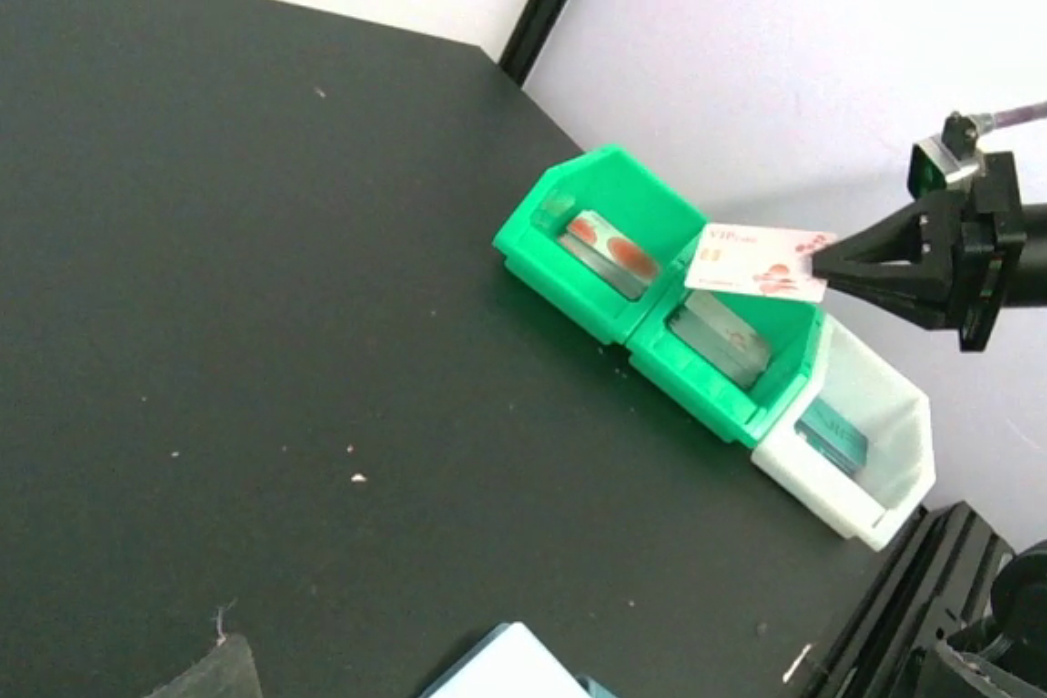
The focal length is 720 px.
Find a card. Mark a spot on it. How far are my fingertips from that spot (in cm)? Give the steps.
Where the fingertips would meet: at (589, 688), depth: about 9.6 cm
Card: at (754, 261), depth: about 44.6 cm
Ahead = object depth - fingertip depth = 44.6 - 9.6 = 35.0 cm
Right of the fingertips: about 10.5 cm
Down from the fingertips: about -14.5 cm
Distance = sqrt(ahead^2 + right^2 + down^2) = sqrt(35.0^2 + 10.5^2 + (-14.5)^2) = 39.3 cm
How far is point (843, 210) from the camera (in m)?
0.715
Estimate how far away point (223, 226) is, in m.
0.408
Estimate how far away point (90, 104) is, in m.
0.412
